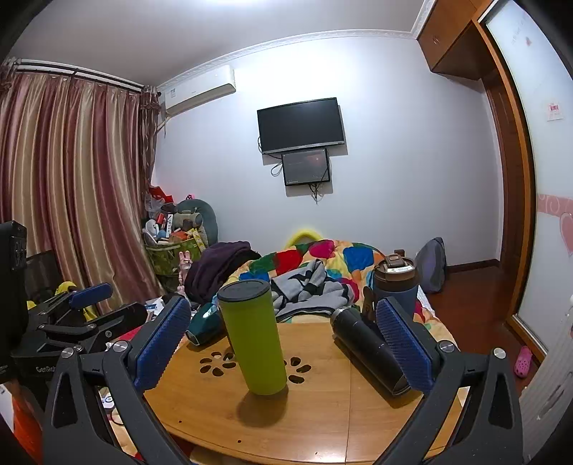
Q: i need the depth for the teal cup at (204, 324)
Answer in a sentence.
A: Looking through the camera, the teal cup at (204, 324) is about 42.5 cm away.
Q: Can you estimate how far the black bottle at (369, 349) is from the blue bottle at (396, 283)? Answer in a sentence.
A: Taking depth into account, the blue bottle at (396, 283) and the black bottle at (369, 349) are 10.9 cm apart.
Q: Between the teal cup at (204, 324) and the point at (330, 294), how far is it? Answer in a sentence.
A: The estimated distance from the teal cup at (204, 324) to the point at (330, 294) is 43.3 cm.
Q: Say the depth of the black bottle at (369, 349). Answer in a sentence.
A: The camera's distance to the black bottle at (369, 349) comes out to 28.1 cm.
